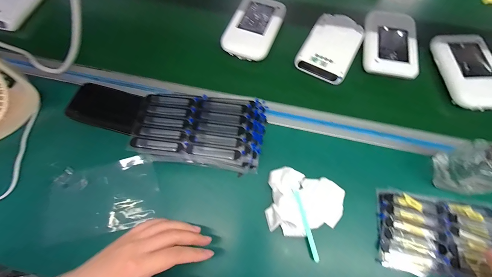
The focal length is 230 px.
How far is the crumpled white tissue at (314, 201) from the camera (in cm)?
33.1
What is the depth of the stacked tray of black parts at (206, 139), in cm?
36.4
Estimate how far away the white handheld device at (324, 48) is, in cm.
44.9
